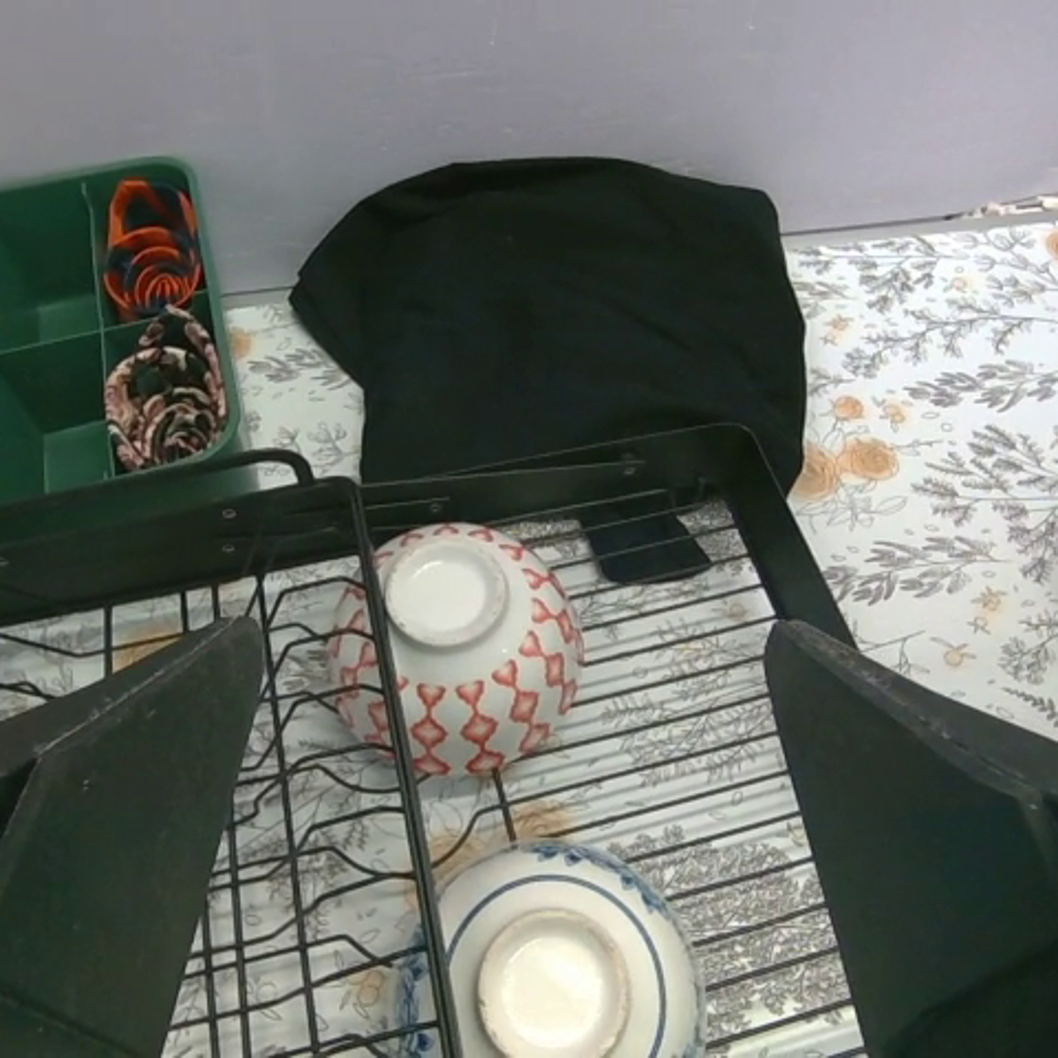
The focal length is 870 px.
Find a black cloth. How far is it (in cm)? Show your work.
Location: (558, 287)
Opposite edges: (300, 315), (802, 326)
Span in pixels = √((802 - 300)² + (326 - 315)²) = 502 px
Physical span ≈ 30.3 cm
Distance from the camera = focal length · physical span / span in pixels = 870 · 30.3 / 502 = 52.5 cm
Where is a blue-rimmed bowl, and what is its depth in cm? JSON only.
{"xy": [549, 959], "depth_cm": 28.0}
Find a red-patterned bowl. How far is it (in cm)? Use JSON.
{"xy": [459, 651], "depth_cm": 34.2}
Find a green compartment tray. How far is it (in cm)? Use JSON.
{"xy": [31, 287], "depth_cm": 52.9}
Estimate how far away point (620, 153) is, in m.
0.548
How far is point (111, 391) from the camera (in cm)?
42.2
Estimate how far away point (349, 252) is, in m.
0.535
